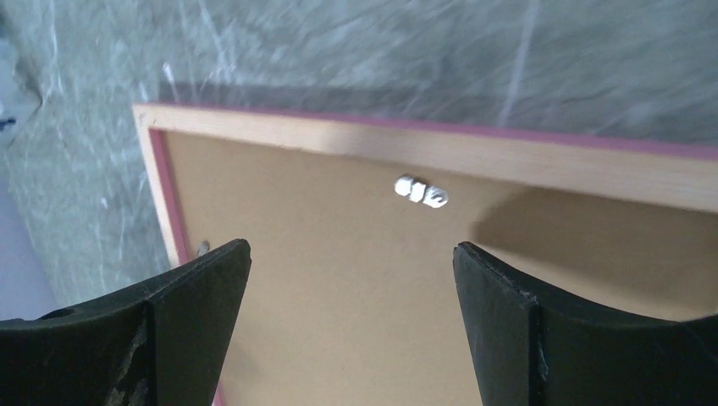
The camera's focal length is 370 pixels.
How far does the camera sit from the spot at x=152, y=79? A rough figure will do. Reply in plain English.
Relative to the camera, the spot at x=152, y=79 sits at a depth of 26 centimetres.
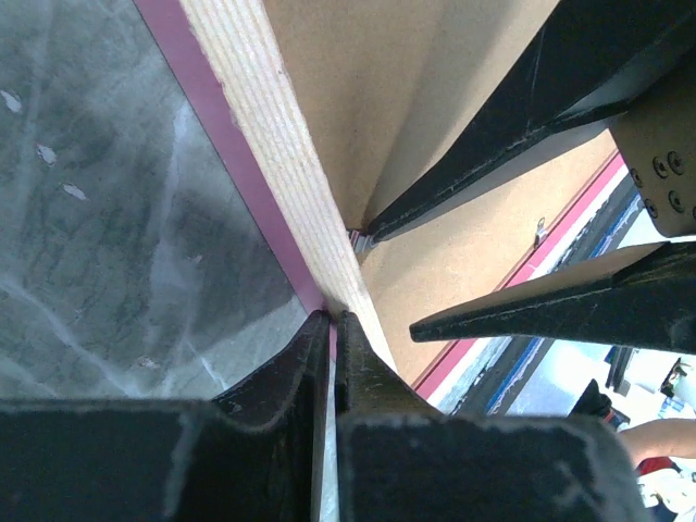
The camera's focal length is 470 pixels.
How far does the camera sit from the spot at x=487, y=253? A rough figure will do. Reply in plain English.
Relative to the camera, the spot at x=487, y=253 sits at a depth of 23 centimetres.
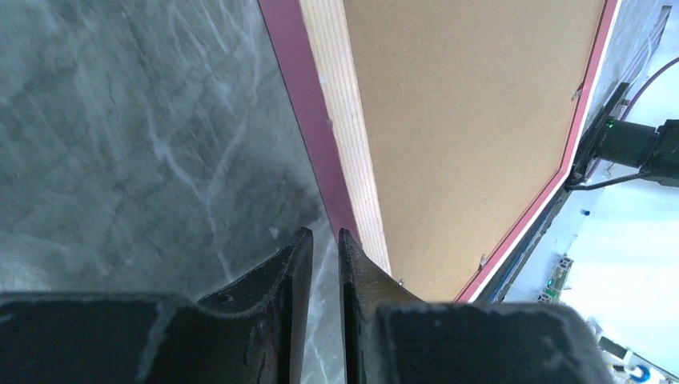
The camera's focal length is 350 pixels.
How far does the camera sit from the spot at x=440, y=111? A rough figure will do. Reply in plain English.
Relative to the camera, the spot at x=440, y=111 sits at a depth of 19 centimetres.
